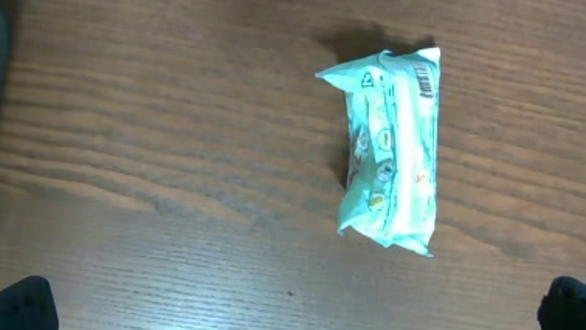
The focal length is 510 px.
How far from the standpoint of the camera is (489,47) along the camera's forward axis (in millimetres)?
325

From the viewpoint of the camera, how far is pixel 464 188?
325mm

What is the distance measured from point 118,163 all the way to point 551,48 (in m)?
0.290

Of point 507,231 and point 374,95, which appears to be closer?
point 374,95

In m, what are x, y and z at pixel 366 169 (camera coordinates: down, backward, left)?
(0.002, -0.289, -0.042)

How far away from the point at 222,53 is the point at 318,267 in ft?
0.485

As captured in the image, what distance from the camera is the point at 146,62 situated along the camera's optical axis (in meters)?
0.314

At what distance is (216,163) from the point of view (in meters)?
0.317

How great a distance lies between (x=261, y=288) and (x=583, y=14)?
0.278m

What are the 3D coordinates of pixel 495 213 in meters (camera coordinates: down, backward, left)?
(0.031, -0.327, -0.130)

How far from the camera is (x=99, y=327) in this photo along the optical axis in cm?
31.5

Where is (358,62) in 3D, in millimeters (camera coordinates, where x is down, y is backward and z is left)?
(-59, -284, -38)

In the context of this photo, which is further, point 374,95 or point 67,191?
point 67,191

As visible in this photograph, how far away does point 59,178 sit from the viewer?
0.312m

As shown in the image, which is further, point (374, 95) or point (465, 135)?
point (465, 135)

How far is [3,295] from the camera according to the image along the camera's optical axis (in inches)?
3.44

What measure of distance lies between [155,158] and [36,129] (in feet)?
0.250

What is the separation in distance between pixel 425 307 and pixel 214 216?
0.145 metres

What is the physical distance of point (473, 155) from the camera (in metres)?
0.325

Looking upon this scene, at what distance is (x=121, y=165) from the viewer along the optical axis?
31.4 centimetres

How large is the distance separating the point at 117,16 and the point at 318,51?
0.426 feet
